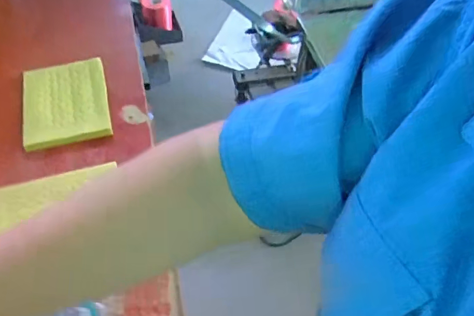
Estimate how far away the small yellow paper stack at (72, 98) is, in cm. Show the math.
Edges: (22, 112), (107, 95)
Real span ≈ 12.8 cm
Span in pixels = √((107 - 22)² + (112 - 95)²) = 87 px
Focal length ≈ 410 px
Depth = focal length × real span / span in pixels = 410 × 12.8 / 87 = 60.3 cm
